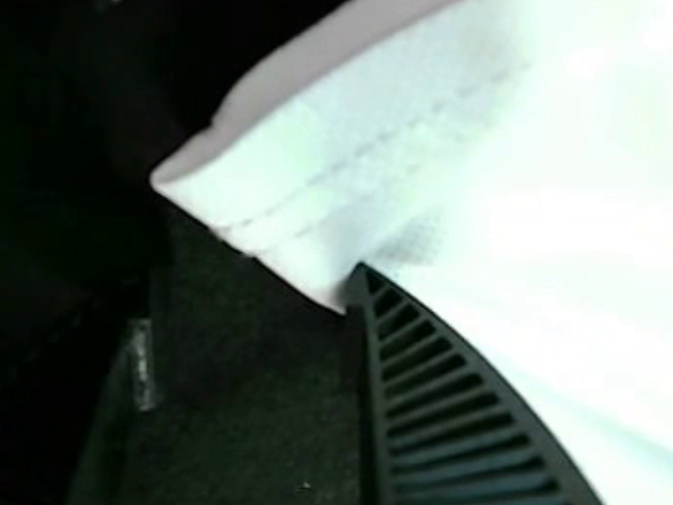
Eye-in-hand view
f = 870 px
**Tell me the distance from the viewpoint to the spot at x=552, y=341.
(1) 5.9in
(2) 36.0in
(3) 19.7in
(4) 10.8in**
(1) 5.9in

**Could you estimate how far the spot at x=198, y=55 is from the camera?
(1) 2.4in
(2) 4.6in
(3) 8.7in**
(2) 4.6in

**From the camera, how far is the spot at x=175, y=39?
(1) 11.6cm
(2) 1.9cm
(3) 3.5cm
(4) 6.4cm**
(1) 11.6cm

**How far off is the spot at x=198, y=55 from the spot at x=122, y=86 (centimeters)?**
1.1cm.

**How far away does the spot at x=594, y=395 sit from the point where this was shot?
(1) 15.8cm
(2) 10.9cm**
(1) 15.8cm

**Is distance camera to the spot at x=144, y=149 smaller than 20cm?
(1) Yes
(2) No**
(1) Yes

